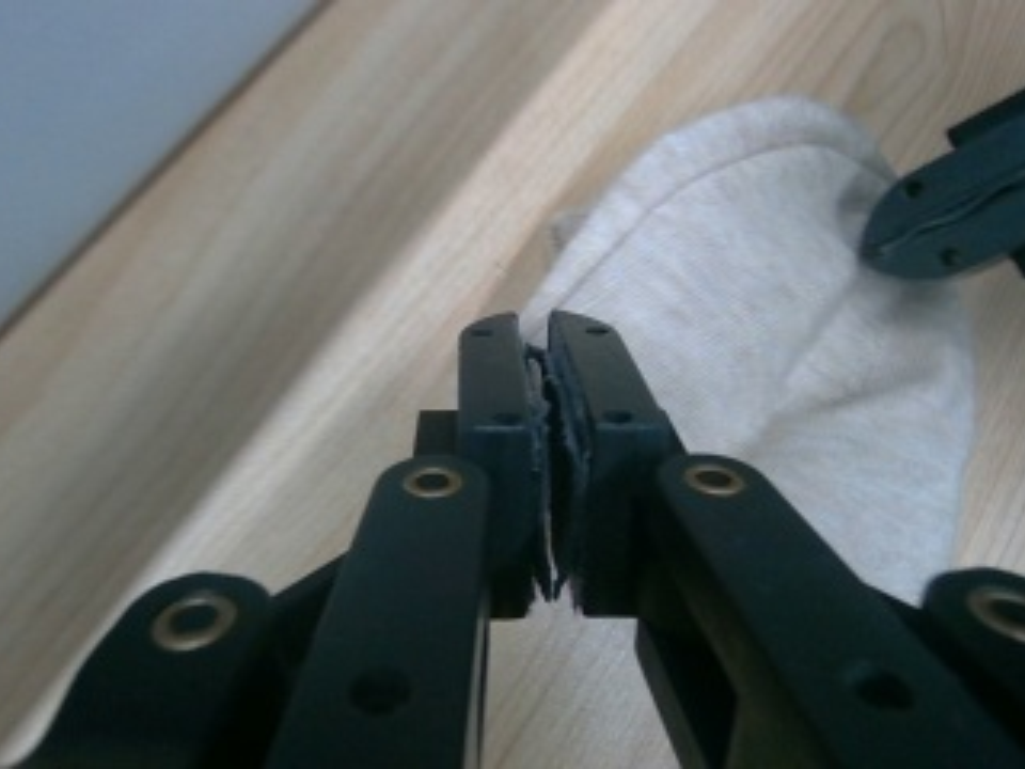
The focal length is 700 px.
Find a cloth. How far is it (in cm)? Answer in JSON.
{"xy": [802, 354], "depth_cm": 11.0}
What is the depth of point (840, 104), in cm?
15.5
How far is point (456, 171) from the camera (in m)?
0.138
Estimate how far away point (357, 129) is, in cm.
13.7
